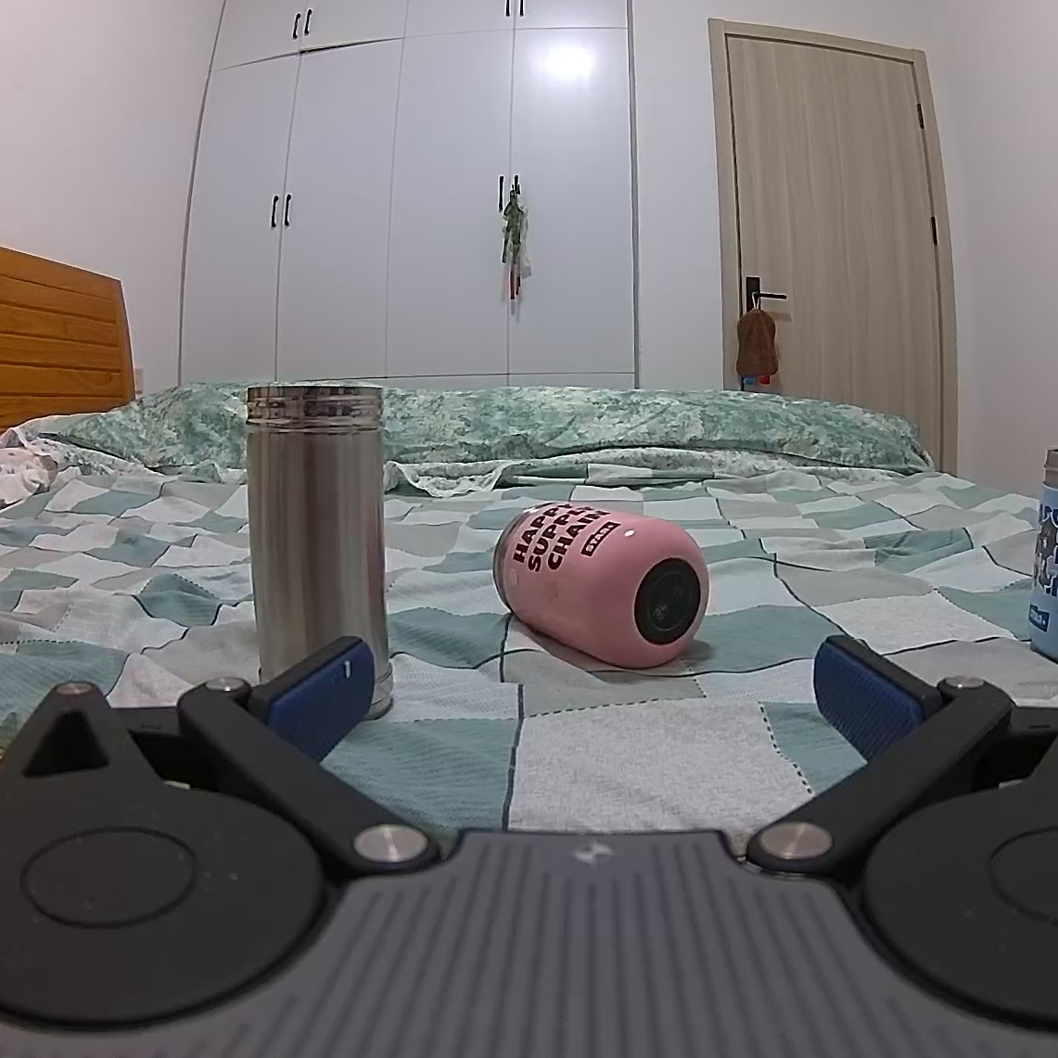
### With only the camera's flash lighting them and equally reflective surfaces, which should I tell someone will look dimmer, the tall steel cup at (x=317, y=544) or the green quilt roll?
the green quilt roll

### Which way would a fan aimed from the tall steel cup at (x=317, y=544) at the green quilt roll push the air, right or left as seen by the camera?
right

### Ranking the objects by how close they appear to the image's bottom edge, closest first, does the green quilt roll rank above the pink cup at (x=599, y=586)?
no

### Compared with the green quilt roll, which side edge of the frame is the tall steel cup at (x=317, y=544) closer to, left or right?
left

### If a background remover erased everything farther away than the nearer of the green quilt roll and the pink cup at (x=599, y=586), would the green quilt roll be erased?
yes

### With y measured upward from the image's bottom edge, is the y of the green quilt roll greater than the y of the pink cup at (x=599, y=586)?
yes

